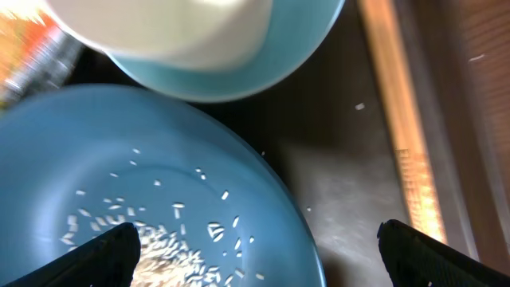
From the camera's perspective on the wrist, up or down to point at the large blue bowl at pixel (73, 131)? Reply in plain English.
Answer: Go up to aim at the large blue bowl at pixel (73, 131).
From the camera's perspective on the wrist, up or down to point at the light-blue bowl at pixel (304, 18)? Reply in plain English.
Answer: Go up to aim at the light-blue bowl at pixel (304, 18).
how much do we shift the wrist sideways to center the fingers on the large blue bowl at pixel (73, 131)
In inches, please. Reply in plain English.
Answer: 4 inches left, approximately.
